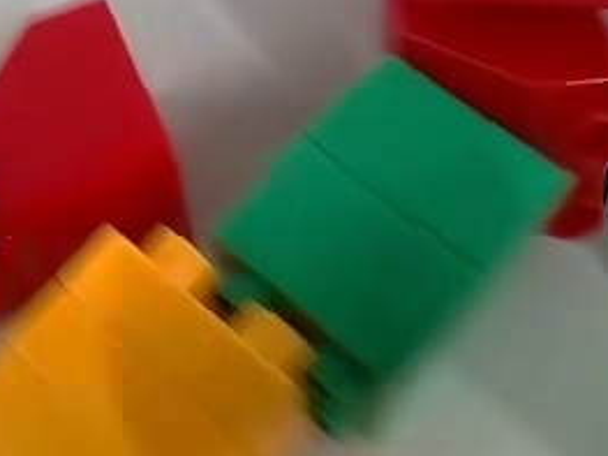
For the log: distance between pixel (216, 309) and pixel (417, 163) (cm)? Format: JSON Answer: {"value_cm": 3.1}
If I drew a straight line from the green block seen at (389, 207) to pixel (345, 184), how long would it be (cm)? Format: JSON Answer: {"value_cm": 0.6}
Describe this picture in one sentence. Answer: A blurry close-up shows green and yellow-orange toy bricks with studs, next to red plastic objects on a pale surface.
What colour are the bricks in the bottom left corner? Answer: They are yellow-orange.
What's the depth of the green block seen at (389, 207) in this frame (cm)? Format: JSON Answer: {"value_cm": 11.5}
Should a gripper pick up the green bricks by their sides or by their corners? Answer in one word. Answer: Sides
